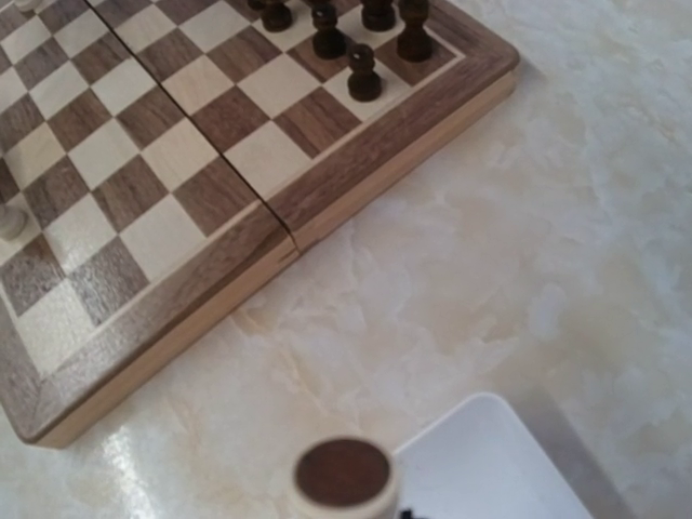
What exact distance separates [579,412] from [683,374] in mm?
51

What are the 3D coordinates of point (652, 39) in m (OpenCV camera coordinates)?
(0.180, -0.127, 0.280)

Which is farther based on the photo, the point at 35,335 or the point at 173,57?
the point at 173,57

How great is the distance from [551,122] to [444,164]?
6.1 centimetres

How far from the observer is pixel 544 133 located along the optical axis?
0.858 ft

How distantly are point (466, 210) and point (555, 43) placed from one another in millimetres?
120

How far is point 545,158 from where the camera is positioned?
0.26 meters

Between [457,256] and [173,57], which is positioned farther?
[173,57]

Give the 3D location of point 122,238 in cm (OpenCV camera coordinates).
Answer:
(-9.6, -0.9, 23.4)

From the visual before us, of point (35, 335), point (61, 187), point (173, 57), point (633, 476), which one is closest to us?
point (633, 476)

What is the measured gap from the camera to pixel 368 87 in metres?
0.24

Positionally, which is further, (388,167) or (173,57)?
(173,57)

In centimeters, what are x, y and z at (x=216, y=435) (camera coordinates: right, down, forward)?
(-5.2, 7.3, 22.2)

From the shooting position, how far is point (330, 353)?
9.08 inches

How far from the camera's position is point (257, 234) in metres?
0.23

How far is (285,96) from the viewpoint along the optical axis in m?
0.25

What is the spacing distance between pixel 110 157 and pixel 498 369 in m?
0.20

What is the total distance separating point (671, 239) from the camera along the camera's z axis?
23.3 centimetres

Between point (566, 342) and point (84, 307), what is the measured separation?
20.5 cm

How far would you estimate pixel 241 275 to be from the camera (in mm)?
225

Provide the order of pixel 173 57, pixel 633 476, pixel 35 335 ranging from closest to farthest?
pixel 633 476
pixel 35 335
pixel 173 57

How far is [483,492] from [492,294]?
8.2cm

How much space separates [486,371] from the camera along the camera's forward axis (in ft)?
0.72
